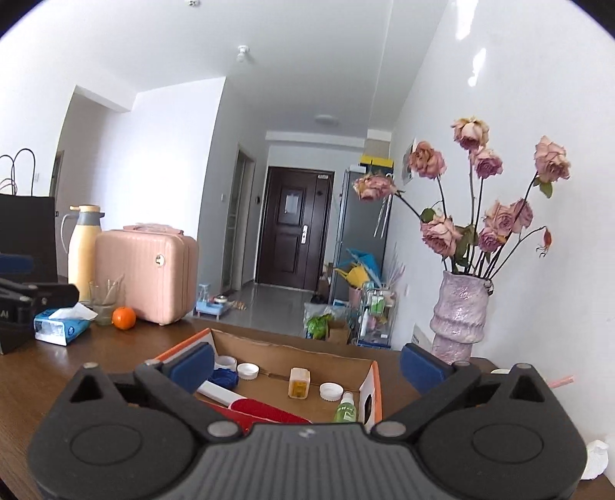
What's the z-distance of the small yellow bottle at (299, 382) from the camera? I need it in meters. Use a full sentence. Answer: The small yellow bottle at (299, 382) lies at roughly 0.45 metres from the camera.
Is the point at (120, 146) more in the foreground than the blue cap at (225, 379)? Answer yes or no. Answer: No.
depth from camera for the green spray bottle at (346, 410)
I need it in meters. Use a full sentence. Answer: Measured from the camera, the green spray bottle at (346, 410) is 0.38 metres away.
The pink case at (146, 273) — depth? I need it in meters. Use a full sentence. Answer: The camera's distance to the pink case at (146, 273) comes out to 0.63 metres.
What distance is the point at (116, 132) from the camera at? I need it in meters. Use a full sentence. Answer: Seen from the camera, the point at (116, 132) lies at a depth of 2.71 metres.
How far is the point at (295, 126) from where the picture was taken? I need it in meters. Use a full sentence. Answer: The camera is separated from the point at (295, 126) by 4.05 metres.
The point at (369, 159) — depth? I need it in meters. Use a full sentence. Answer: Relative to the camera, the point at (369, 159) sits at a depth of 3.10 metres.
